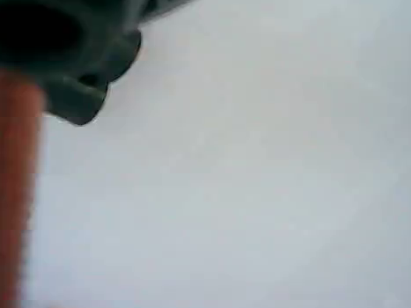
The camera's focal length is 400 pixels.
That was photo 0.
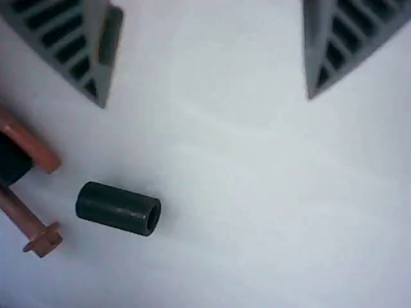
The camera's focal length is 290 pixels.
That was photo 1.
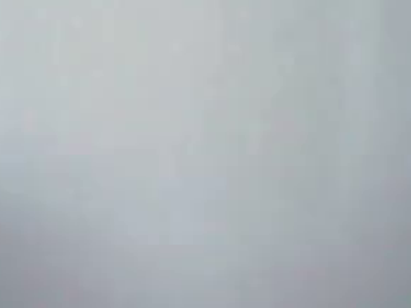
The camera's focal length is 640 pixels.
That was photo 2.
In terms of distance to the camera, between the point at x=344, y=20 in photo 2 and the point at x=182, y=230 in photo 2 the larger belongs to the point at x=182, y=230 in photo 2.
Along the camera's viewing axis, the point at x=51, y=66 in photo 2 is 18.3 centimetres out.
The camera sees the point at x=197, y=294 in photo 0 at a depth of 19.9 centimetres.
